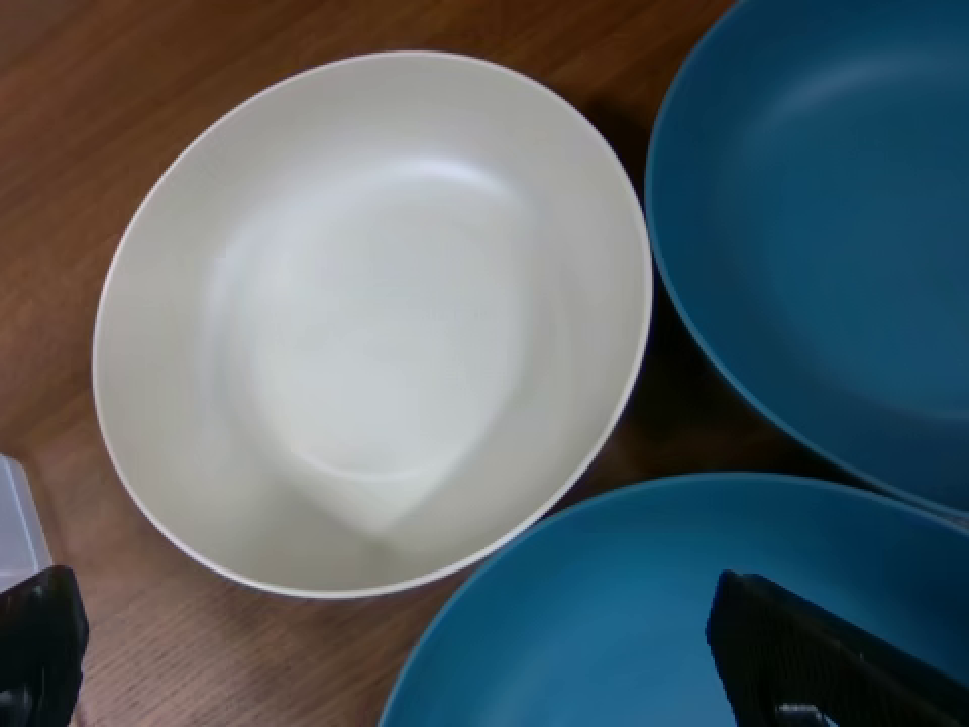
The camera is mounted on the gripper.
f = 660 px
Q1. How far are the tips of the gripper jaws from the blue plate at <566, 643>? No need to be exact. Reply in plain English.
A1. From the fingertips, the distance to the blue plate at <566, 643> comes to 13cm.

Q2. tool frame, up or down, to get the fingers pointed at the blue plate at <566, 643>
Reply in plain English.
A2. In gripper coordinates, the vertical direction toward the blue plate at <566, 643> is down.

